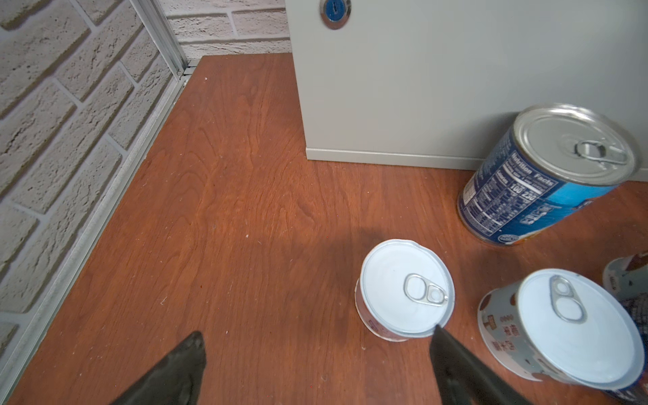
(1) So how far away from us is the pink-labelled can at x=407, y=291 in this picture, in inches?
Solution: 7.4
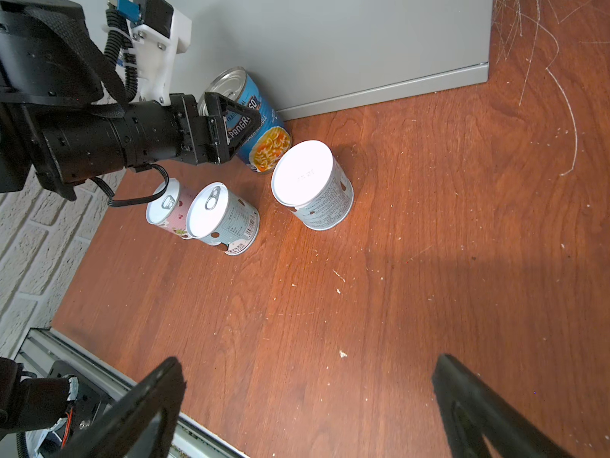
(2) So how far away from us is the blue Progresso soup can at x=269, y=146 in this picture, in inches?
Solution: 14.1
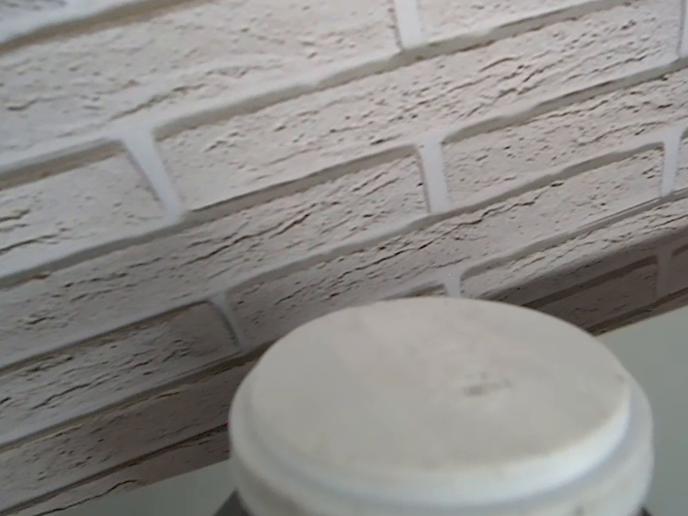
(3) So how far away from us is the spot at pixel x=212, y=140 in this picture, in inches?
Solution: 9.7
